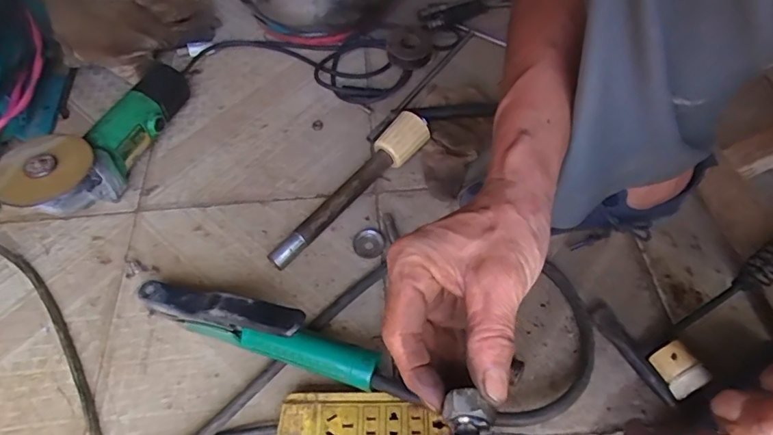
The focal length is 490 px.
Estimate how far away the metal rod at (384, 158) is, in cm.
58.8
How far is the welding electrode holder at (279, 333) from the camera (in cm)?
46.3
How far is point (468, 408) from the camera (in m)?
0.235
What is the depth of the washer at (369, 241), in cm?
56.5
